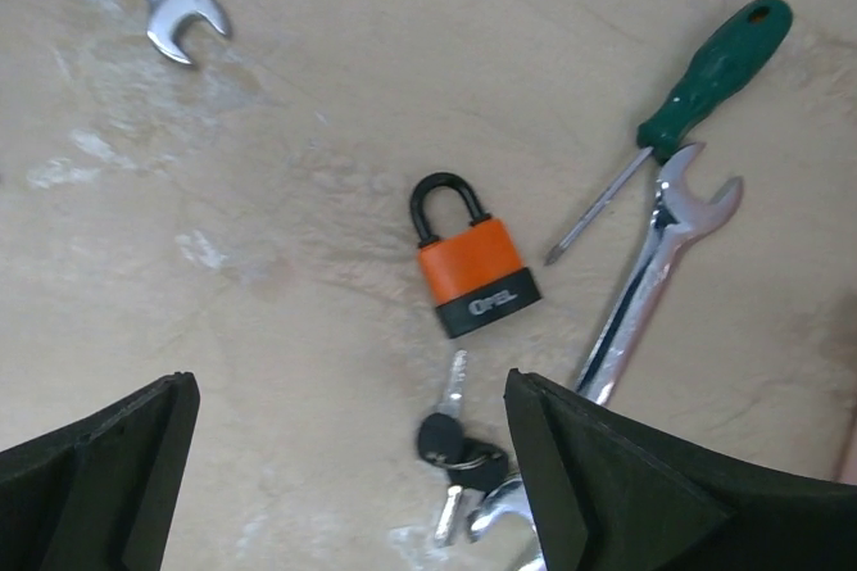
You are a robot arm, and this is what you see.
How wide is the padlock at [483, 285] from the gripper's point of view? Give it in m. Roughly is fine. 0.04m
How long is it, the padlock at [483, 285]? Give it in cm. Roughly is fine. 7cm
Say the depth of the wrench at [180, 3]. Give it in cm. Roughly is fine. 26cm
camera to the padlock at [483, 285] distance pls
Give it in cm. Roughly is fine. 24cm
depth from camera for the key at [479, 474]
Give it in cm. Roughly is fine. 26cm
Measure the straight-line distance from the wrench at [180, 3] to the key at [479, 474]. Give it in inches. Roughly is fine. 10in
